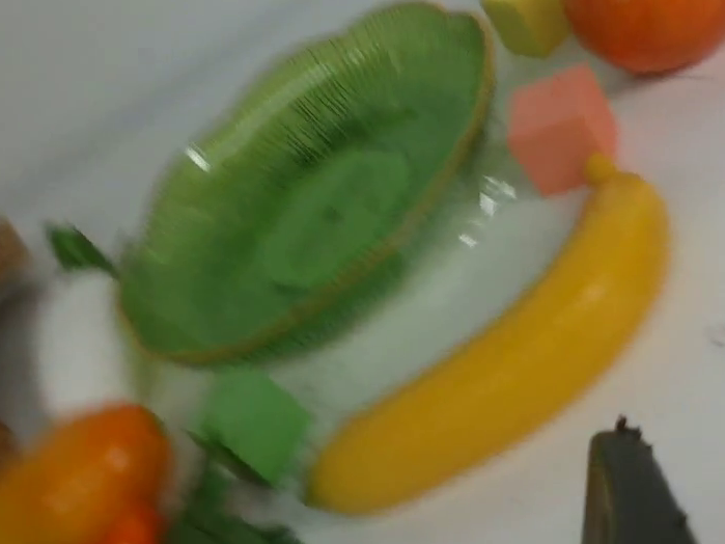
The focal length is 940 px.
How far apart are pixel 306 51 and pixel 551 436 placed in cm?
33.2

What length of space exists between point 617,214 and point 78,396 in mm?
294

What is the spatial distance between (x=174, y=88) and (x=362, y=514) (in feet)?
1.80

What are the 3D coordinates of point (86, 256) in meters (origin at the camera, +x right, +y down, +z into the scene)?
(-0.176, -0.010, 0.599)

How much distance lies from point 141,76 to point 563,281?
0.58m

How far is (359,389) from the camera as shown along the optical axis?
1.359 ft

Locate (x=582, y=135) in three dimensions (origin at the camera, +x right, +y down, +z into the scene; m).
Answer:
(0.091, -0.057, 0.392)

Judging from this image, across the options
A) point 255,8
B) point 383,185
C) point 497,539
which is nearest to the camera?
point 497,539

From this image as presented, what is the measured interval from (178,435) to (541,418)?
216mm

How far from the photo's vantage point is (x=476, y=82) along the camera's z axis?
1.555ft

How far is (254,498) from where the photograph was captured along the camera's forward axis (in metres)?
0.41

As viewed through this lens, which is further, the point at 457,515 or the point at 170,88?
the point at 170,88

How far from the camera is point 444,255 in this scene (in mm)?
437

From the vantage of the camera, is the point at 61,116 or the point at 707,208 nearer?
the point at 707,208

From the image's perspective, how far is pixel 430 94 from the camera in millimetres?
522

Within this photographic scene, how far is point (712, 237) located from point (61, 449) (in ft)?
0.96

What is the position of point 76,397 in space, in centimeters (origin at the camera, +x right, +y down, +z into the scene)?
(-14.8, 6.5, 48.6)

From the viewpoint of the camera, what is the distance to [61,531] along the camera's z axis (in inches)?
16.51

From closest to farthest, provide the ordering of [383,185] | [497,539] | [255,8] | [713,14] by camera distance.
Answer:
1. [497,539]
2. [713,14]
3. [383,185]
4. [255,8]

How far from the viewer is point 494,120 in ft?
1.58

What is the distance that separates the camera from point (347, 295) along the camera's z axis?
1.366 ft

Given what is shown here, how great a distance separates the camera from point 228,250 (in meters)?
0.55
